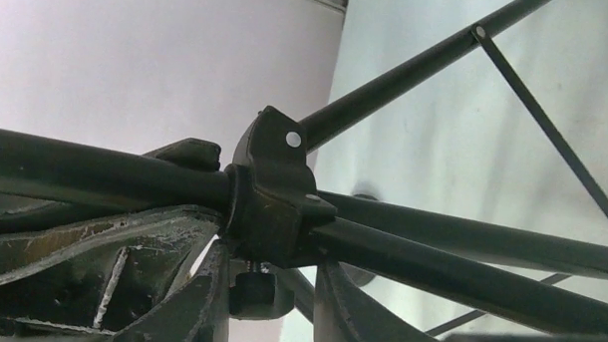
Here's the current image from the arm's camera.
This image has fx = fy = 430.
[request] If the photo were a map with north at the top, would the black plastic collar at column 269, row 181 be north of the small black knob at column 254, row 290? Return JSON.
[reply] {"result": "yes"}
[request] In image coordinates where y increases downward, which object has the bigger y value: the black plastic collar at column 269, row 181 or the small black knob at column 254, row 290? Return JSON.
[reply] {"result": "the small black knob"}
